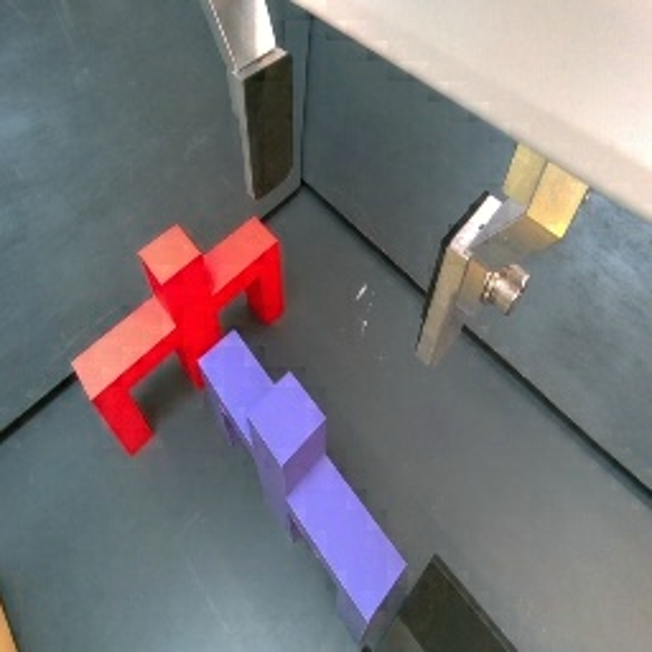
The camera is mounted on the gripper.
depth of the spot at pixel 396,266
Options: 39 cm | 25 cm
39 cm
camera to the spot at pixel 459,495 distance pls
Options: 29 cm | 41 cm | 57 cm | 21 cm
29 cm
Could you tell me how far apart the spot at pixel 255,230 and the spot at pixel 454,278 really are?
Options: 13 cm | 8 cm | 23 cm
23 cm
Judging by depth only, is the spot at pixel 454,278 nearer to the viewer than the spot at pixel 485,166?
Options: Yes | No
Yes
What's the depth to the spot at pixel 255,230?
Options: 14 cm | 21 cm | 32 cm | 9 cm
32 cm
how far apart the spot at pixel 396,266 and the spot at pixel 225,571
Options: 25 cm | 39 cm | 59 cm | 91 cm
25 cm
How much distance lies between the spot at pixel 485,166 and the spot at pixel 459,495, point to point?
Options: 19 cm | 5 cm | 3 cm | 10 cm
19 cm
Work out how far the spot at pixel 225,571 is from the camera's viewpoint.
Options: 15 cm | 27 cm | 81 cm | 46 cm
27 cm
